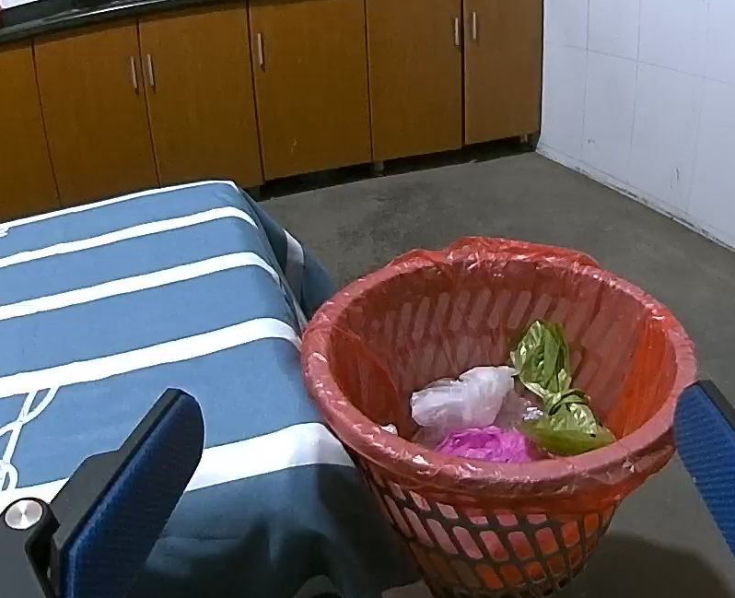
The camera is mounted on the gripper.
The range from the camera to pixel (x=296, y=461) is 323 mm.
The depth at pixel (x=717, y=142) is 1390 mm.
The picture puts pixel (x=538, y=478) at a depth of 284 mm.
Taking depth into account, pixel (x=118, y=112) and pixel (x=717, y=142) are 1913 mm apart.
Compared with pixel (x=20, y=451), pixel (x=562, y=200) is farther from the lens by 1542 mm.
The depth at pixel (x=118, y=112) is 1713 mm.
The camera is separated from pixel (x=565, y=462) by 290 mm.
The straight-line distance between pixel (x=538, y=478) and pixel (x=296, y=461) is 137 mm.
